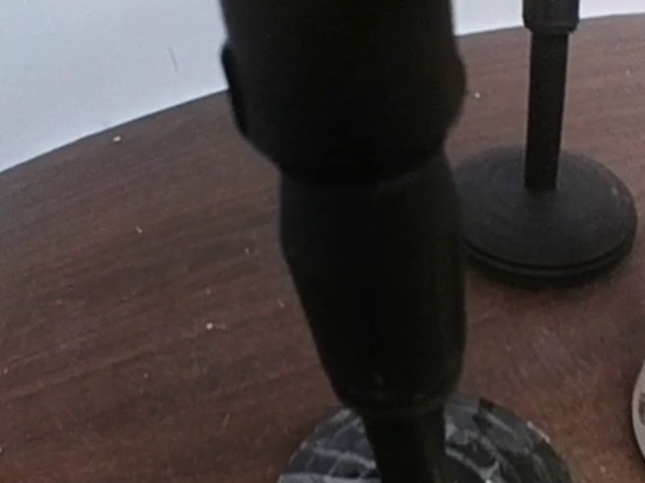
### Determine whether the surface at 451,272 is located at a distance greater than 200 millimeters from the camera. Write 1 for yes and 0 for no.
0

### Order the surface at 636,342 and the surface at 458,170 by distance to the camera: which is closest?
I'd say the surface at 636,342.

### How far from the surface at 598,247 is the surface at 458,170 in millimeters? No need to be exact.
Around 93 millimeters.

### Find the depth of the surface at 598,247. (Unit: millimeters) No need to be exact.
232 millimeters or so.

